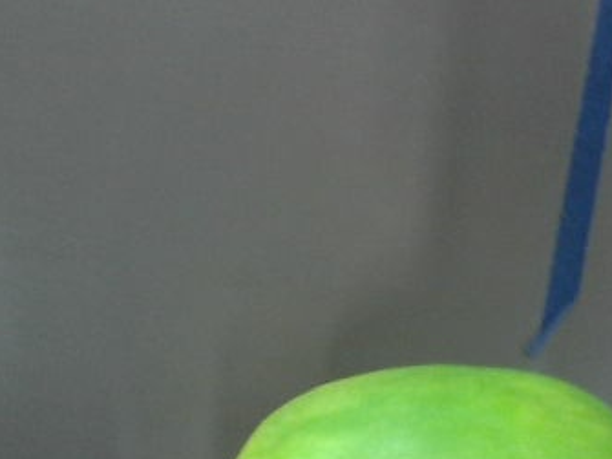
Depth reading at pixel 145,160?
Roughly 22.3 cm.
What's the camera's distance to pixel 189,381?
Roughly 22.4 cm.
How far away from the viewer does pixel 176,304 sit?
Roughly 22.3 cm.
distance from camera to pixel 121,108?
Roughly 22.3 cm.
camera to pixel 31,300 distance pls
Roughly 21.8 cm.
